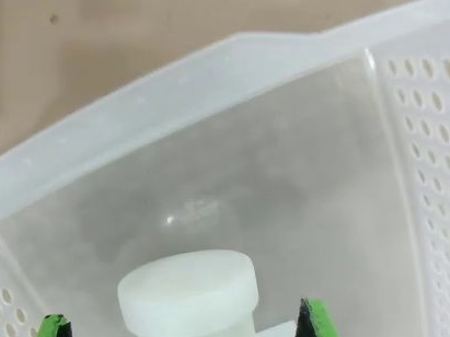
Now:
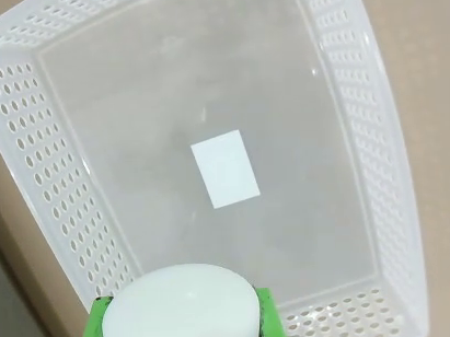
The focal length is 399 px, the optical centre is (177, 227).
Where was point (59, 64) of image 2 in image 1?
[24, 240]
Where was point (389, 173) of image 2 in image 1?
out of view
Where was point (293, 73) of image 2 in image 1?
[371, 240]
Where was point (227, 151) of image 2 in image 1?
out of view
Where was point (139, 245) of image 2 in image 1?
out of view
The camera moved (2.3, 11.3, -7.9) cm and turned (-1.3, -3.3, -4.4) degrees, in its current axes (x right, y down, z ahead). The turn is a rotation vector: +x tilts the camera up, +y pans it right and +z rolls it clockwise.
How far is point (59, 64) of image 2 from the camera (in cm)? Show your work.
In image 1: (24, 240)
Lens distortion: too large to triangulate
Depth: about 25.8 cm
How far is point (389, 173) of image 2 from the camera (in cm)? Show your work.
In image 1: out of view, so can't triangulate
Depth: about 21.1 cm
